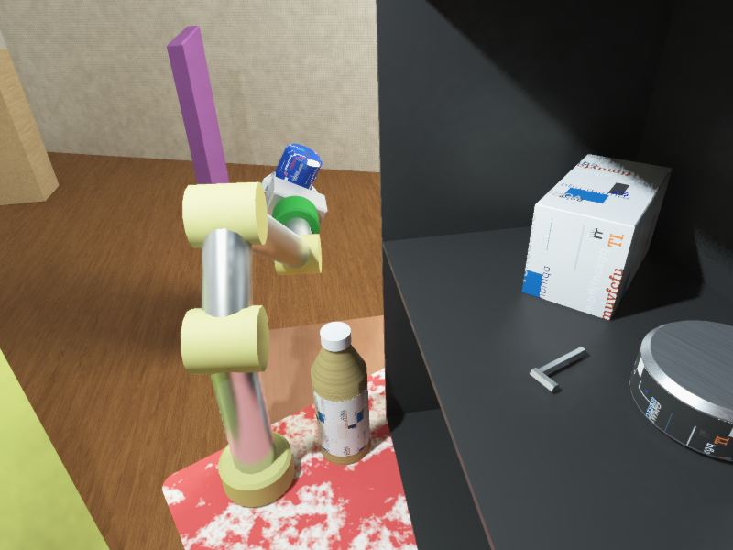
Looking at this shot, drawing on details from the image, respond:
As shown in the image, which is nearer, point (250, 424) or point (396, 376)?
point (250, 424)

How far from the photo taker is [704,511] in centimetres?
25.0

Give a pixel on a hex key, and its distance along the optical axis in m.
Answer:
[553,367], 0.331 m

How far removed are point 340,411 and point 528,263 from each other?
0.806 ft

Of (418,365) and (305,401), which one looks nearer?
(418,365)

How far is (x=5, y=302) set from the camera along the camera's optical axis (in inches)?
87.04

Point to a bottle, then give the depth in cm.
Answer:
(341, 397), 51.3 cm

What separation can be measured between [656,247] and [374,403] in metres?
0.36

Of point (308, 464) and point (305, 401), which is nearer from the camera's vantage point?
point (308, 464)

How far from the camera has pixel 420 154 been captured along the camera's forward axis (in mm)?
450

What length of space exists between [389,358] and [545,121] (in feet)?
0.95

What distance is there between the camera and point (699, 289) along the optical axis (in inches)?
16.02

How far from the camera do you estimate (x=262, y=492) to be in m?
0.52

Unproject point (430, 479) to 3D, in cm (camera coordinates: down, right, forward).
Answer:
(21.6, 6.7, 54.3)

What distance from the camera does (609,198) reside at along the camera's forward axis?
1.225ft

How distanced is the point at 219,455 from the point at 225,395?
0.16 m

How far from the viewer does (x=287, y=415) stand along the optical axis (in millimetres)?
633

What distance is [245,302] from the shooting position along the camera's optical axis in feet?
1.48

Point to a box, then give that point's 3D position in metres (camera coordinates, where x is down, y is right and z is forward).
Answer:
(594,233), at (-0.029, 0.156, 0.354)

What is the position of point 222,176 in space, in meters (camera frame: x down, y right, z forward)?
(-0.330, -0.484, 1.728)
